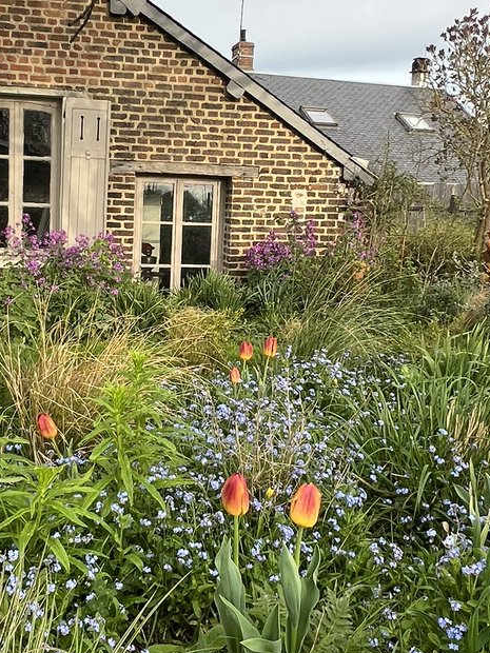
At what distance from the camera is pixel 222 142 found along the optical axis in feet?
27.9

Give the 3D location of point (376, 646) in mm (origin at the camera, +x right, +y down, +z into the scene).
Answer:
(366, 907, 2179)

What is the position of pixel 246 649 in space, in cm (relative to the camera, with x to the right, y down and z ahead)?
(0, 79, 183)

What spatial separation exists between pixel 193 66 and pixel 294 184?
1839mm

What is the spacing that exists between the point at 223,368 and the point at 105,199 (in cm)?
392

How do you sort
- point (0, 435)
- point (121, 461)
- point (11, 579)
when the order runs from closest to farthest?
1. point (11, 579)
2. point (121, 461)
3. point (0, 435)

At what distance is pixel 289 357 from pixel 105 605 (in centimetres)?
239

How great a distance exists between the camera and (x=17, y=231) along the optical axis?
279 inches

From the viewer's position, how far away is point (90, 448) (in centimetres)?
320

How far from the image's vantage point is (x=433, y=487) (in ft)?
10.4

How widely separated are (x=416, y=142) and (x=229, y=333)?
742 inches

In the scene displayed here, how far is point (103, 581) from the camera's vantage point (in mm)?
2198

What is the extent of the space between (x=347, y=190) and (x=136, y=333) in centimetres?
467

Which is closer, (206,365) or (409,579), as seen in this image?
(409,579)

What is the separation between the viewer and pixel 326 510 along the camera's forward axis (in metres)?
2.75

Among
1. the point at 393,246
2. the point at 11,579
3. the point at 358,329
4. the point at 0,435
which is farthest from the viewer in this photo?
the point at 393,246

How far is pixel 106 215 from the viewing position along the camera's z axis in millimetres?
8104

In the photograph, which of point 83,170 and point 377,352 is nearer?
point 377,352

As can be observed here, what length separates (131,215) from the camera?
8.26 m

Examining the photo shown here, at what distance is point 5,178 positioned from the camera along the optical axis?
7838 millimetres

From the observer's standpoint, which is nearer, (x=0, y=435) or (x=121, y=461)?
(x=121, y=461)

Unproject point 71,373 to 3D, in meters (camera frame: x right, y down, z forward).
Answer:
(-0.84, 0.22, 3.49)

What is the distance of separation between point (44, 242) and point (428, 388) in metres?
4.23
